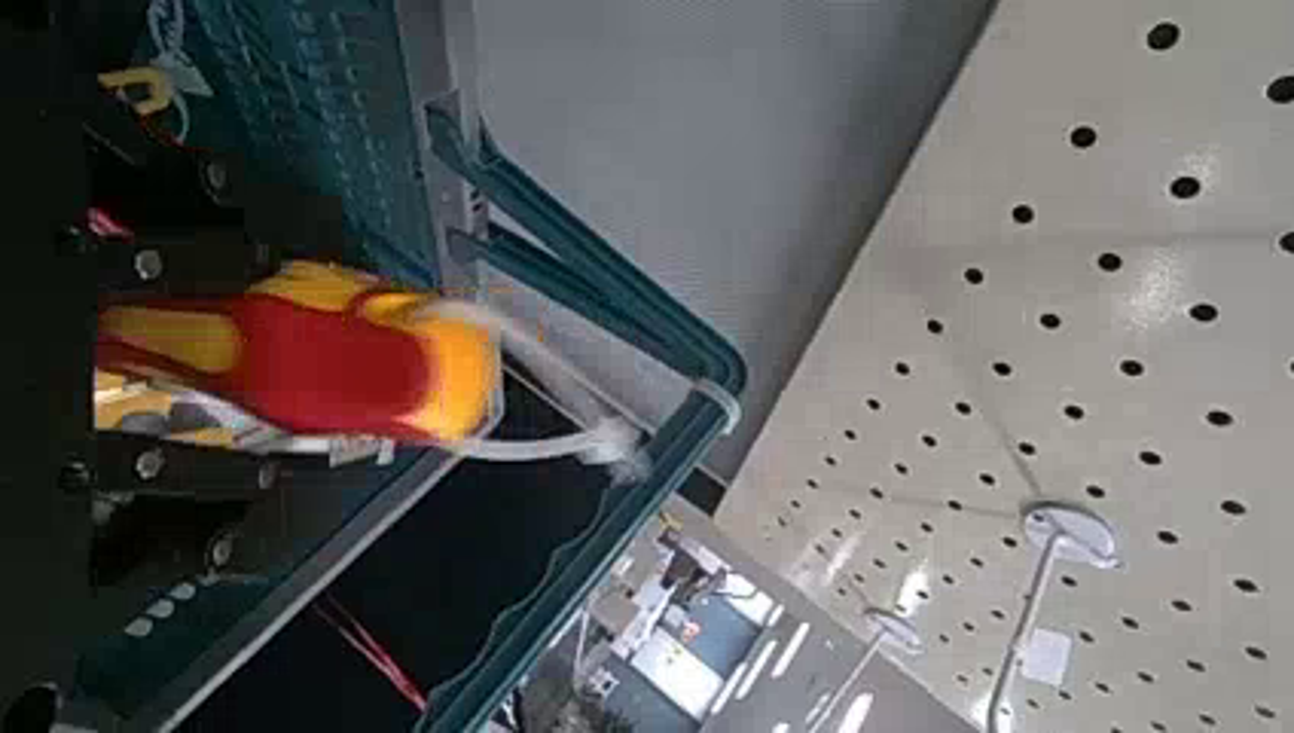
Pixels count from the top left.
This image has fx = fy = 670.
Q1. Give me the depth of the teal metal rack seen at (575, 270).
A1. Roughly 20.4 cm.

